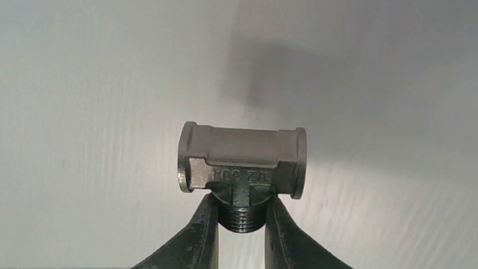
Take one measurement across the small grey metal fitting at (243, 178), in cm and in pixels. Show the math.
Actual size ≈ 4.3 cm
Edge pixels: (178, 174), (303, 182)
Apparent size = √((303 - 178)² + (182 - 174)²) = 125 px
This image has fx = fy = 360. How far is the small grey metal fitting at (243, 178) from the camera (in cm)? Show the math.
Distance = focal length × actual size / apparent size = 360 × 4.3 / 125 = 12.4 cm
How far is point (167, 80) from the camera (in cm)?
16.7
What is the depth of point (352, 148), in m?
0.158
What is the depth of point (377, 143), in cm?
15.4
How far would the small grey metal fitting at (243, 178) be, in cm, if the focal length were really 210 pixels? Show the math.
Distance = focal length × actual size / apparent size = 210 × 4.3 / 125 = 7.2 cm
